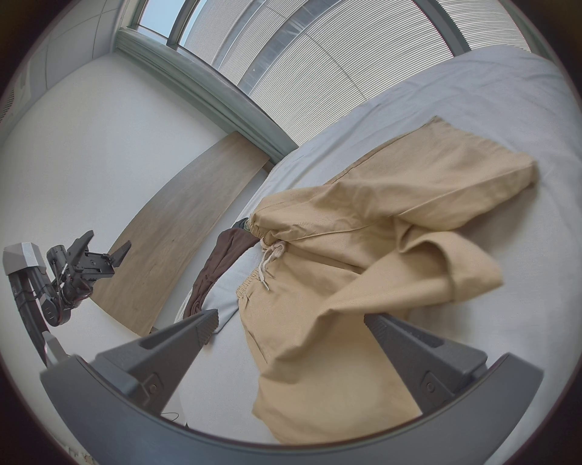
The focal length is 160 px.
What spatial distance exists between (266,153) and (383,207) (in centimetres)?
133.7

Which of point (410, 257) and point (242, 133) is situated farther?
point (242, 133)

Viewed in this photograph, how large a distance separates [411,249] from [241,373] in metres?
0.263

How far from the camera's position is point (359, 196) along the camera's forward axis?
0.146 metres

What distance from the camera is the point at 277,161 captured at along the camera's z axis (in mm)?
1273

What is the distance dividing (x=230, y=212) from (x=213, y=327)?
3.222ft

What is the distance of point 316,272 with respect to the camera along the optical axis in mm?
180

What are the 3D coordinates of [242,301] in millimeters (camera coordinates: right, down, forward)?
(-90, 128, 274)

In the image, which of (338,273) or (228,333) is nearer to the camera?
(338,273)

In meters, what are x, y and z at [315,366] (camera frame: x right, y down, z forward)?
(0.023, 0.124, 0.119)

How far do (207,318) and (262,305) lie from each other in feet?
0.540

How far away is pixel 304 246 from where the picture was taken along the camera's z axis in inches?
7.70

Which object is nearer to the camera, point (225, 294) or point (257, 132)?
point (225, 294)

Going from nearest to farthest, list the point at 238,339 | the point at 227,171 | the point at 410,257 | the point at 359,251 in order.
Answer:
the point at 410,257 → the point at 359,251 → the point at 238,339 → the point at 227,171

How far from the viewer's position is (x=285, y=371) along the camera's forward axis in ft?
0.446

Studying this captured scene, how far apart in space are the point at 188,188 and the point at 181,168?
175 millimetres

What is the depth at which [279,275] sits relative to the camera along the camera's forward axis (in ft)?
0.816

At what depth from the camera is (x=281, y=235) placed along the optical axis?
22.8 cm

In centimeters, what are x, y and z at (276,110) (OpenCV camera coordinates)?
(-10.9, -91.9, 98.6)

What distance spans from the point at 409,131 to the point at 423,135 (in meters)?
0.043

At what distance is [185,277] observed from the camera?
2.388 feet

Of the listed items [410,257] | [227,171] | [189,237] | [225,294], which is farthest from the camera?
[227,171]

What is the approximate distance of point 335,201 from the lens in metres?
0.195
